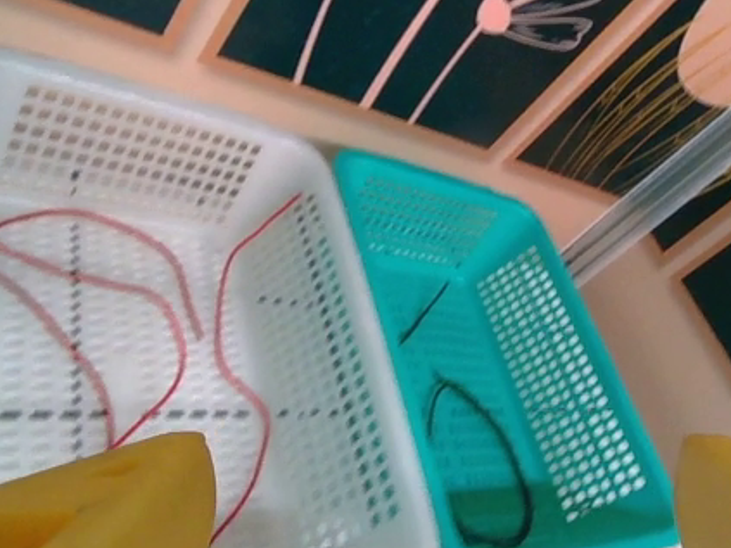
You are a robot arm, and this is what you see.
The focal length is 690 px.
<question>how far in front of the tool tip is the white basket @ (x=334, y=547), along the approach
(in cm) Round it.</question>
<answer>21</answer>
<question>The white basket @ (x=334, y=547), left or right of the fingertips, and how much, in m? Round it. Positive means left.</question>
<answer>0.06</answer>
